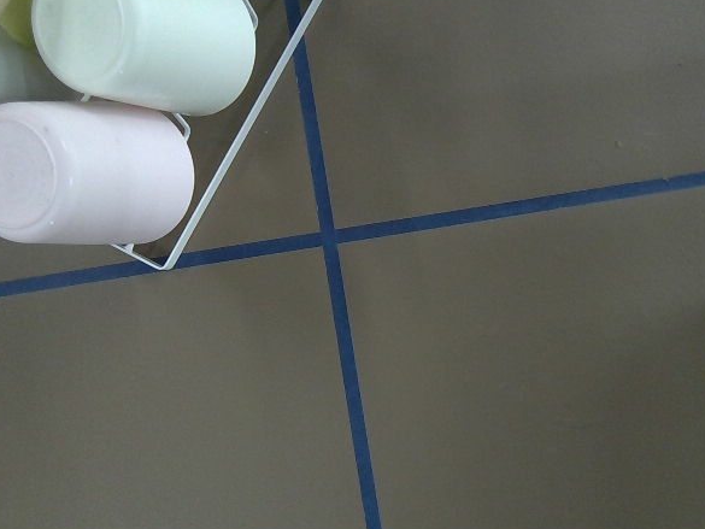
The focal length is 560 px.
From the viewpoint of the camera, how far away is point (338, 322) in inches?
15.00

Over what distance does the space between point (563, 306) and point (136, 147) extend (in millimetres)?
283

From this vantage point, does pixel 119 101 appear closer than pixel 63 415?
Yes

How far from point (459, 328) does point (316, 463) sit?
13.3cm

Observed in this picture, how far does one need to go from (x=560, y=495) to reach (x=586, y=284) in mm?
142

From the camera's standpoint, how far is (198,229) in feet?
1.259

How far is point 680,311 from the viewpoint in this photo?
1.241ft

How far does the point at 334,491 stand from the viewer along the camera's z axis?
378 mm

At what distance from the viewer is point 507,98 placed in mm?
384

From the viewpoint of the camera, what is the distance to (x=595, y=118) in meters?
0.383

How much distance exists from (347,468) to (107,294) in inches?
7.91

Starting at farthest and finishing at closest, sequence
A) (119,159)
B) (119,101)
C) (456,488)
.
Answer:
(456,488) → (119,101) → (119,159)

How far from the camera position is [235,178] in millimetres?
384

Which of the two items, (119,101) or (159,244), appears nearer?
(119,101)

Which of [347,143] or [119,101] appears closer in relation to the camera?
[119,101]

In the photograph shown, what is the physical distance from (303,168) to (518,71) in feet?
0.533

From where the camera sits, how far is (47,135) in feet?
0.730

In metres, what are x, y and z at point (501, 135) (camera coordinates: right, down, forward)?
(0.102, -0.088, 0.383)

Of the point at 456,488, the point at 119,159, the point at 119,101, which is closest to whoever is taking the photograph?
the point at 119,159

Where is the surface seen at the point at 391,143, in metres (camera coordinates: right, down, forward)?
(0.026, -0.083, 0.384)

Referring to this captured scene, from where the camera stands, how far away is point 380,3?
38.6 centimetres

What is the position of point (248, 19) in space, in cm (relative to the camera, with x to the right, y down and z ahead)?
(-5.4, -12.8, 29.3)

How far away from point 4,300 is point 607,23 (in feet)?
1.500
